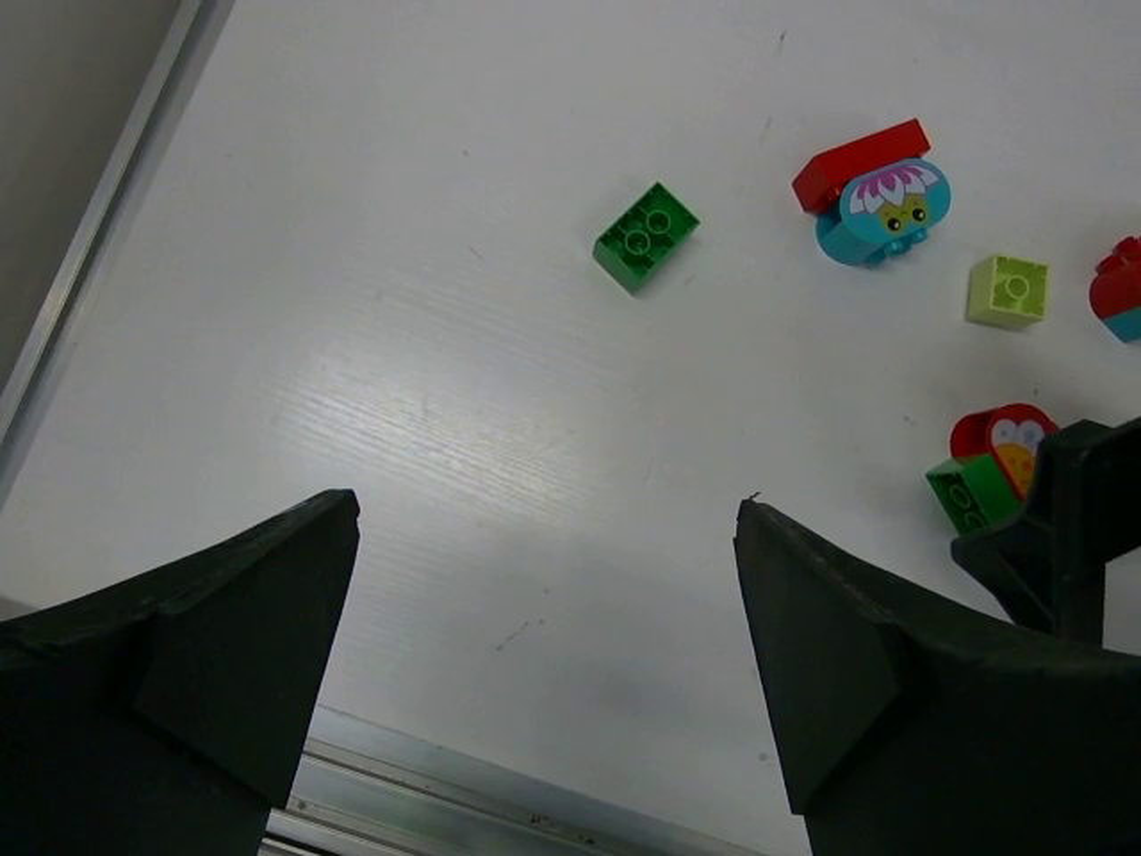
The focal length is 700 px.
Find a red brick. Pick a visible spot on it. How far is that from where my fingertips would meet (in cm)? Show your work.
Where the fingertips would meet: at (541, 513), depth ≈ 14.9 cm
Red brick: at (1122, 288), depth ≈ 37.7 cm
Ahead = object depth - fingertip depth = 37.7 - 14.9 = 22.8 cm
Right of the fingertips ≈ 30.6 cm
Down from the fingertips ≈ -9.6 cm
Distance = √(ahead² + right² + down²) = √(22.8² + 30.6² + (-9.6)²) = 39.3 cm
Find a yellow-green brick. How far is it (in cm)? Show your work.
Location: (1011, 291)
Edge pixels: (1002, 326), (1014, 258)
Size in the image = √((1014 - 1002)² + (326 - 258)²) = 69 px
Physical size ≈ 3.7 cm
Distance = focal length · physical size / size in the image = 700 · 3.7 / 69 = 37.5 cm
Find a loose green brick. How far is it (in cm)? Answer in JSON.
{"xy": [646, 238], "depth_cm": 35.6}
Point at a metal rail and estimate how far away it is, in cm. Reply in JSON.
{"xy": [448, 785], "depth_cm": 34.7}
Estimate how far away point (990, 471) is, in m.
0.347
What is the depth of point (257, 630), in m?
0.104
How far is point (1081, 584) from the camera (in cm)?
24.4
